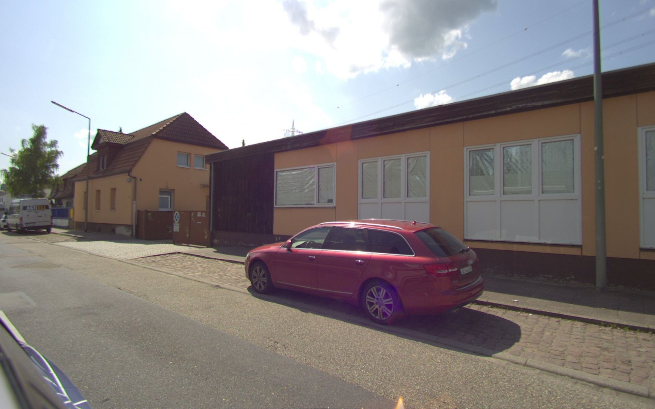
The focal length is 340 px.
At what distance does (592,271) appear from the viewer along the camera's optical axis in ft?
21.4

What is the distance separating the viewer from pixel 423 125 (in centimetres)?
884

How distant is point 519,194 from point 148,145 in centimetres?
2109

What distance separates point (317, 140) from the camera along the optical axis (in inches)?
445

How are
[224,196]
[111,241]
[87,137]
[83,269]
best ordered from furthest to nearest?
1. [87,137]
2. [111,241]
3. [224,196]
4. [83,269]

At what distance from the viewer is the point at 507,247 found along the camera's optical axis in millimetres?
7477

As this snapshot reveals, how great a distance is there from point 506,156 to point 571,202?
1554 millimetres

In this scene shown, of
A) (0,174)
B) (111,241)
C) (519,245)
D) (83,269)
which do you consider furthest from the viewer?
(0,174)

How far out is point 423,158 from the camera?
887 centimetres

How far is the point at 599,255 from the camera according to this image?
644cm

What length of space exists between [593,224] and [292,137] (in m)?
8.55

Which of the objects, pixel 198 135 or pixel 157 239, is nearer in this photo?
pixel 157 239

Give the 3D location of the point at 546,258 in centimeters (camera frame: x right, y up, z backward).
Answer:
(463, -111, -704)

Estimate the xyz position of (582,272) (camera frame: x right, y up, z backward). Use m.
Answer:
(5.05, -1.32, -6.62)

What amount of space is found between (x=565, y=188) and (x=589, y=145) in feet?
2.88

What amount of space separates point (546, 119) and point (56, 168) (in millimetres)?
55772

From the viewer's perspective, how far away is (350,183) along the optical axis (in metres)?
10.3

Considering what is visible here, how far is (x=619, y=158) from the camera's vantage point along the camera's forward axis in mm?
6306

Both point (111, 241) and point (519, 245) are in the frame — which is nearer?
point (519, 245)

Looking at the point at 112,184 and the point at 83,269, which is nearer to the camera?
the point at 83,269

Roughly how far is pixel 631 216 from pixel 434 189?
3.75m

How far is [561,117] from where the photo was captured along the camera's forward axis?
6.92 meters

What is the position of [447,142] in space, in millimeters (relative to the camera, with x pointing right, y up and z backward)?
(3081, 1456, -8421)
